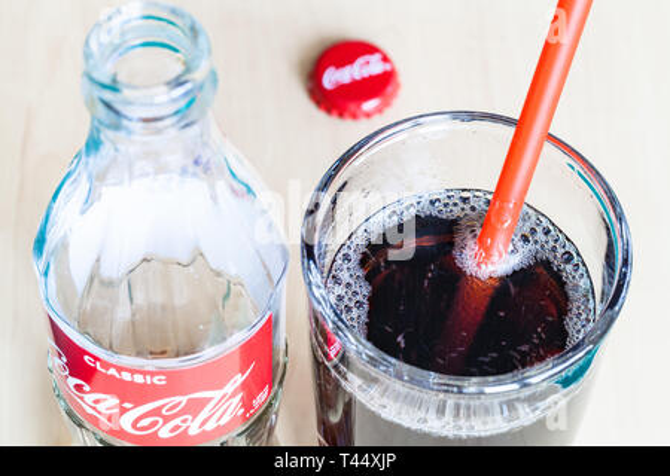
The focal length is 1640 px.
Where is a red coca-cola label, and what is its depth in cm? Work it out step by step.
Position in the image: (166, 391)
Opposite edges: (61, 391), (270, 391)
Size in pixels = 270 - 61 = 209 px
True size: about 5.7 cm
Distance = focal length * true size / size in pixels = 1640 * 5.7 / 209 = 44.7 cm
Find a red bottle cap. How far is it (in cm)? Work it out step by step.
Position in the image: (353, 81)
Opposite edges: (310, 82), (396, 78)
Size in pixels = sqrt((396 - 310)^2 + (82 - 78)^2) = 86 px
True size: about 3.0 cm
Distance = focal length * true size / size in pixels = 1640 * 3.0 / 86 = 57.2 cm
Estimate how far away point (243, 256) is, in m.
0.474
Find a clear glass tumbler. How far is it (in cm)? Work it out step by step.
Position in the image: (428, 394)
Opposite edges: (422, 442), (493, 115)
Size in pixels = sqrt((493 - 422)^2 + (442 - 115)^2) = 335 px
True size: about 9.2 cm
Distance = focal length * true size / size in pixels = 1640 * 9.2 / 335 = 45.0 cm
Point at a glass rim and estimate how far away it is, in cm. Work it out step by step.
Position in the image: (465, 381)
Opposite edges: (301, 247), (623, 304)
Size in pixels = sqrt((623 - 301)^2 + (304 - 247)^2) = 327 px
True size: about 8.4 cm
Distance = focal length * true size / size in pixels = 1640 * 8.4 / 327 = 42.1 cm
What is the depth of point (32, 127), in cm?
56.6
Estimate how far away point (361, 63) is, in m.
0.574
